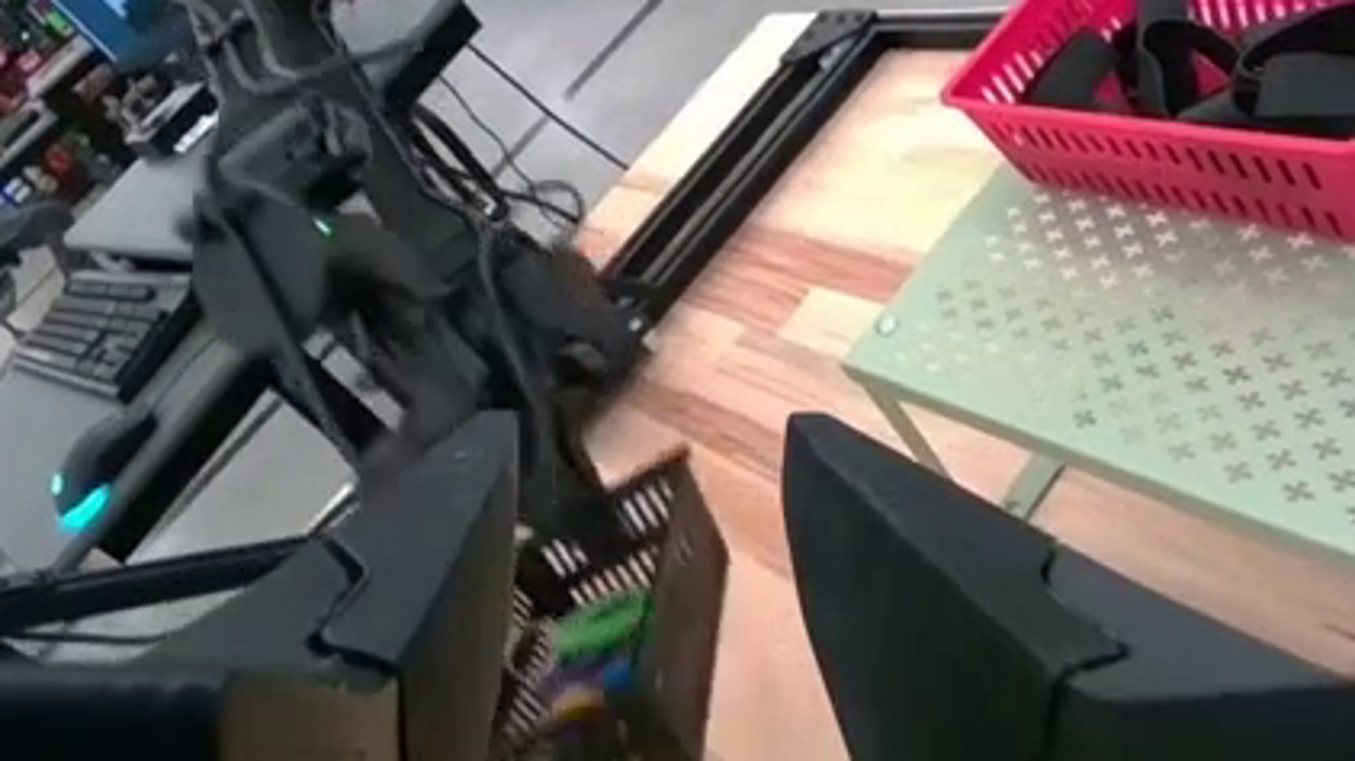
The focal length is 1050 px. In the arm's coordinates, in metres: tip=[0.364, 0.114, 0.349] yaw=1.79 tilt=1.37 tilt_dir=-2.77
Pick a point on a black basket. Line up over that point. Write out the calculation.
Black basket: at (640, 541)
Going straight down, the gripper lands: below the image
Gap right in the image ≈ -0.146 m
Gap up in the image ≈ 0.229 m
Image right, in the arm's axes = (cos(yaw), sin(yaw)) = (cos(1.79), sin(1.79)) = (-0.217, 0.976)
Image up, in the arm's axes = (-sin(yaw), cos(yaw)) = (-0.976, -0.217)
Move = gap right × image right + gap up × image up = -0.146 × (-0.217, 0.976) + 0.229 × (-0.976, -0.217) = (-0.192, -0.192) m
New position = tip + move = (0.364, 0.114) + (-0.192, -0.192) = (0.172, -0.078) m
Length of the move = √((-0.192)² + (-0.192)²) = 0.272 m
Lined up before the move (within 0.02 m)? 0.272 ≥ 0.02, so no
